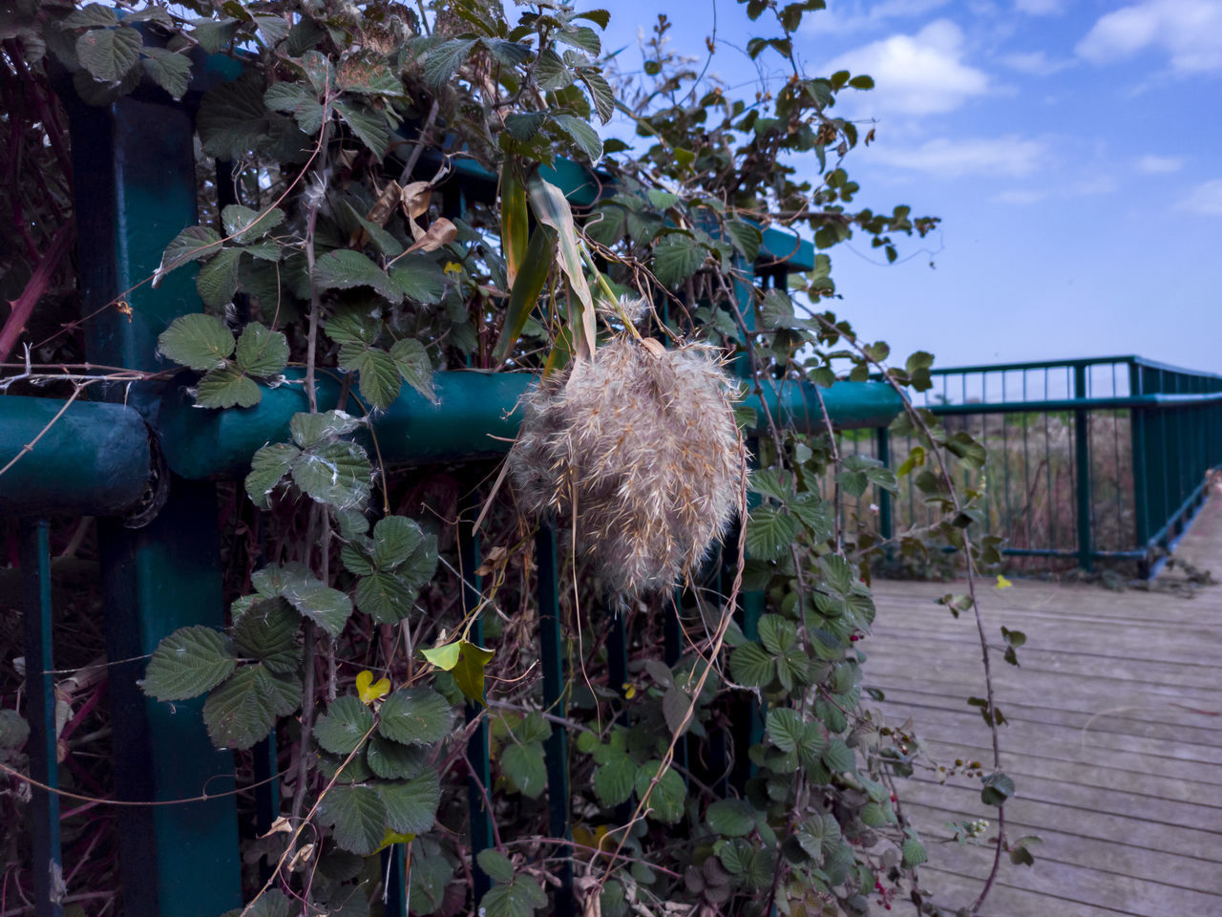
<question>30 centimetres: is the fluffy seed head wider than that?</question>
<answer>nope</answer>
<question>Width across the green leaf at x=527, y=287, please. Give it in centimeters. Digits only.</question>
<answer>2.6</answer>
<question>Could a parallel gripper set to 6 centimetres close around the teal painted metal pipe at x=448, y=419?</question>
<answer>nope</answer>
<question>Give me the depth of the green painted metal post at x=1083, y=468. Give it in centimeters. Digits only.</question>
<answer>456.9</answer>
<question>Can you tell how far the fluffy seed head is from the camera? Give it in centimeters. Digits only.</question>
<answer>79.4</answer>
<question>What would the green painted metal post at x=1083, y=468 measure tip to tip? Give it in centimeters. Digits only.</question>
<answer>99.1</answer>
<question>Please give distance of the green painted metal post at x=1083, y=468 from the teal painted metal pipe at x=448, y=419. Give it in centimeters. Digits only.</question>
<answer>437.3</answer>
